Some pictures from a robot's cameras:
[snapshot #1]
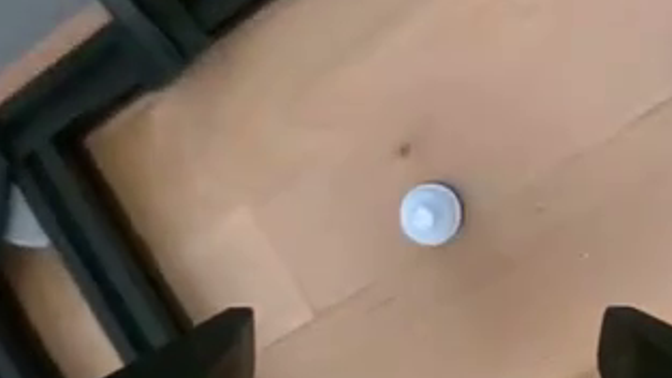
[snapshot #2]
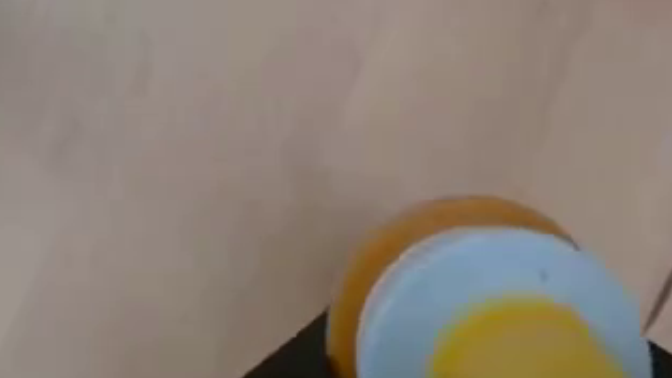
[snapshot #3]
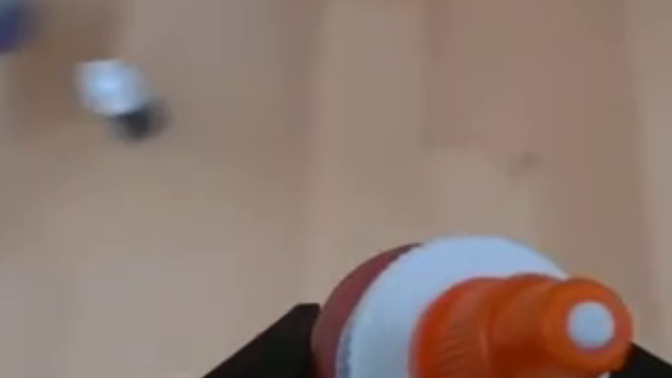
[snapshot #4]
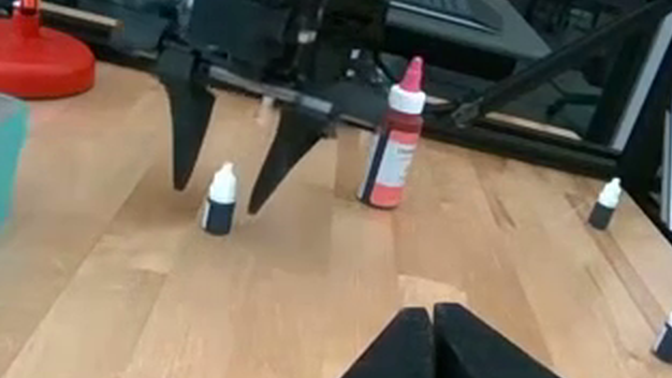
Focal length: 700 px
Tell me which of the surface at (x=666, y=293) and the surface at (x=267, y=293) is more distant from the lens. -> surface at (x=666, y=293)
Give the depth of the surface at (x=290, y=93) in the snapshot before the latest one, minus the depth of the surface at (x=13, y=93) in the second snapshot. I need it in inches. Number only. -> 5.4
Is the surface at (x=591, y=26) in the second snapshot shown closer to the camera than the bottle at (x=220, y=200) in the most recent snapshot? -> yes
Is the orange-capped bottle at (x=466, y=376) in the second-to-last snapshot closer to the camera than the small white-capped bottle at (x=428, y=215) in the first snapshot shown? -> yes
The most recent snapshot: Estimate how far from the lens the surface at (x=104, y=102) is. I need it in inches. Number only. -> 24.5
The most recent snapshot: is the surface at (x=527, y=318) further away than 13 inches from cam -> yes
